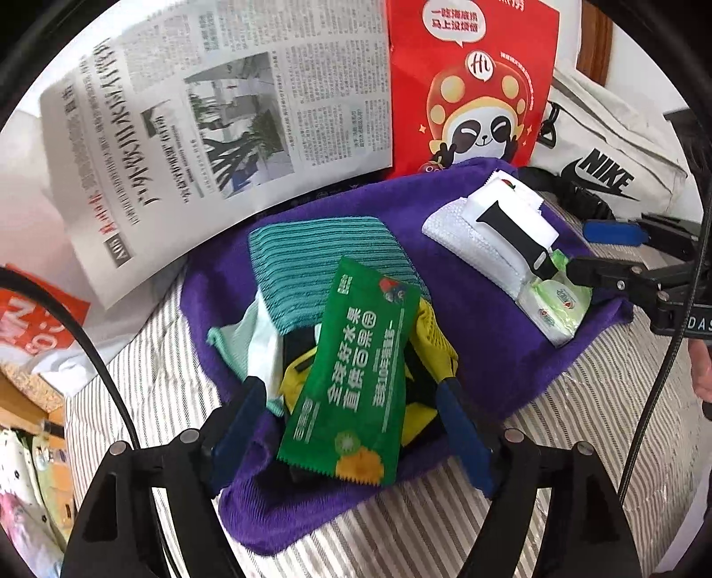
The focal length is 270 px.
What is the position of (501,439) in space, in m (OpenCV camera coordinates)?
(0.046, 0.040, 0.067)

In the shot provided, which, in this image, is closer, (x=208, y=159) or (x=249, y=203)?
(x=208, y=159)

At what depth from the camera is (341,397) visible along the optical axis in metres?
0.125

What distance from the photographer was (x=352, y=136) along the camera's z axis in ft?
0.638

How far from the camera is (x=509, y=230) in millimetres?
188

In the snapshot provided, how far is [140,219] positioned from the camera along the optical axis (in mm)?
133

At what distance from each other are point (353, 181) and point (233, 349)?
0.579 ft

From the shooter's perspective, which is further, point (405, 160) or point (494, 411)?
point (405, 160)

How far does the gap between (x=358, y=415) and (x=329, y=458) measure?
2.5cm

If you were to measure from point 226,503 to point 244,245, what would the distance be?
18.5 centimetres

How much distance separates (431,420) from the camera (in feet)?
0.465

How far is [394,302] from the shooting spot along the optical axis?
16.3cm

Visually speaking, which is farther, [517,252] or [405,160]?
[405,160]

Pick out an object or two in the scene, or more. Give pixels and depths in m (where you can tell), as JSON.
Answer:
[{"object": "green tissue pack", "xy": [557, 307], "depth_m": 0.162}, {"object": "green snack packet", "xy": [356, 378], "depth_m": 0.133}, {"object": "red panda bag", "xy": [475, 85]}, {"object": "white Nike bag", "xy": [600, 169]}, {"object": "yellow mesh pouch", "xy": [434, 333]}, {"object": "purple towel", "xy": [484, 319], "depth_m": 0.191}]

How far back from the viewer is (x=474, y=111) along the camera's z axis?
0.663ft

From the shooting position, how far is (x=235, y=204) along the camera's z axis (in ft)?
0.612

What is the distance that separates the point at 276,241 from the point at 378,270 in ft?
0.237

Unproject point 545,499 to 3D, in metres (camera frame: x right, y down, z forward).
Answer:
(0.136, 0.134, 0.119)
